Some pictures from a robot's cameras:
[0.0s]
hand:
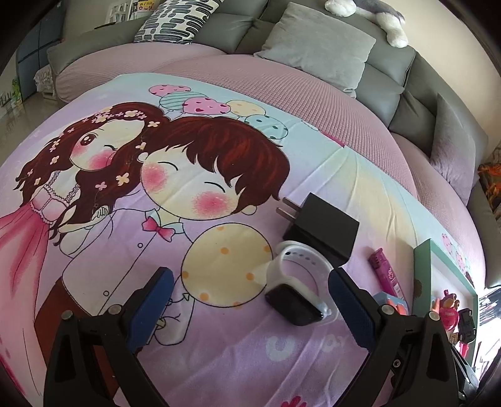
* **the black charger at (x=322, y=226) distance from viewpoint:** 13.3 cm
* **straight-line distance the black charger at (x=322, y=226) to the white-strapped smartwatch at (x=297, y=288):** 5.4 cm
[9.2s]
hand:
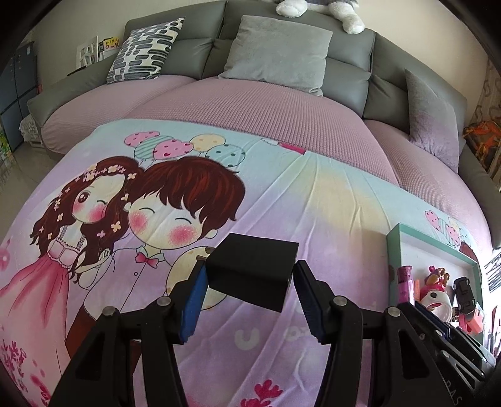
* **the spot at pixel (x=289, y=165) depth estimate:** 27.9 cm
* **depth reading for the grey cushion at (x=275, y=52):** 52.2 cm
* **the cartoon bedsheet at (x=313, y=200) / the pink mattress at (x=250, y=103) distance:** 35.0 cm
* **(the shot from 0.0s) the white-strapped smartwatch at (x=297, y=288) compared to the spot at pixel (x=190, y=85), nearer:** the white-strapped smartwatch at (x=297, y=288)
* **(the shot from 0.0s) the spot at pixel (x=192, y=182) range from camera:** 15.2 cm
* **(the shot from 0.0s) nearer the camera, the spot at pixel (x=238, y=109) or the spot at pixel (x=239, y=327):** the spot at pixel (x=239, y=327)
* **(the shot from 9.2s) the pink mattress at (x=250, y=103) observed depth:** 44.2 cm
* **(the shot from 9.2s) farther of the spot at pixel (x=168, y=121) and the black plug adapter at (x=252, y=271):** the spot at pixel (x=168, y=121)
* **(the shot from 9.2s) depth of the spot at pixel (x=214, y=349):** 12.8 cm
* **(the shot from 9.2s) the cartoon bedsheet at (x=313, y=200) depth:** 23.9 cm
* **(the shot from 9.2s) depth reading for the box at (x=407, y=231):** 19.8 cm
